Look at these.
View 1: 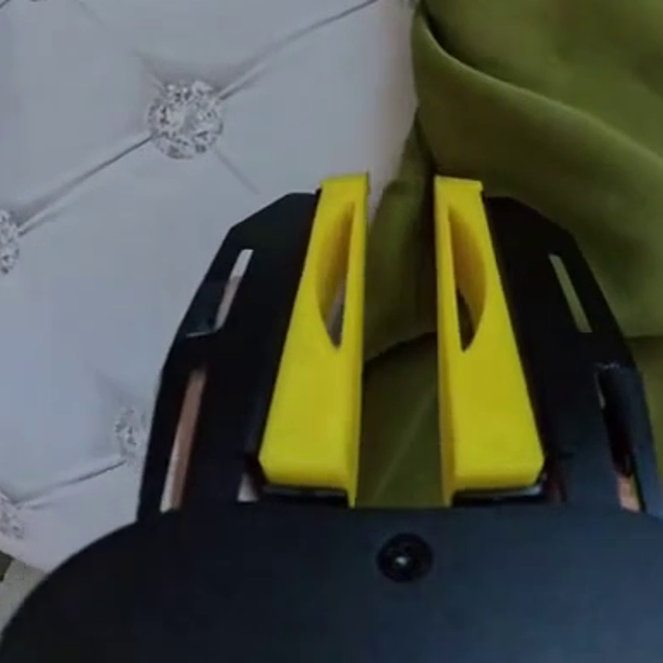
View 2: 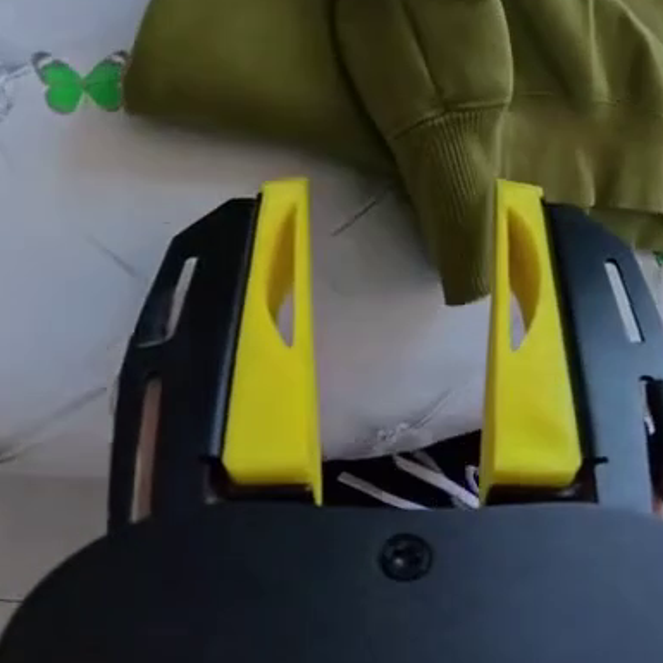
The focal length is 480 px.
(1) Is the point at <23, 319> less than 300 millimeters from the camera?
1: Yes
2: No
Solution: 1
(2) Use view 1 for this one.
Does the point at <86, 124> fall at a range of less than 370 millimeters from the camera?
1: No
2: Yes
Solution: 2
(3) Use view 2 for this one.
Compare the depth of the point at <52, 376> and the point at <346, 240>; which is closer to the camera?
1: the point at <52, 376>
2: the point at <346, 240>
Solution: 1
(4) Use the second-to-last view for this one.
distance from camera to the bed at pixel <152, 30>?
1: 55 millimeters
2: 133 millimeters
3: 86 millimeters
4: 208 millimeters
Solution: 4
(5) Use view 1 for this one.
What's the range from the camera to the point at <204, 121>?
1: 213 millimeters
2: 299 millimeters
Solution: 1
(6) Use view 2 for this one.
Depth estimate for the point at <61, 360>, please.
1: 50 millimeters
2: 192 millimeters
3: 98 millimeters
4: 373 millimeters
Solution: 2
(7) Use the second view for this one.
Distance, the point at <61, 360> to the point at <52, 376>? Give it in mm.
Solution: 8 millimeters.
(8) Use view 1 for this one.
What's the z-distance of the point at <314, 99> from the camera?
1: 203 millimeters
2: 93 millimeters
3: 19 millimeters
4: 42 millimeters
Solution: 1
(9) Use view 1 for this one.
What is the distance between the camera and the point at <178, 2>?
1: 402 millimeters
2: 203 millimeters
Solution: 2
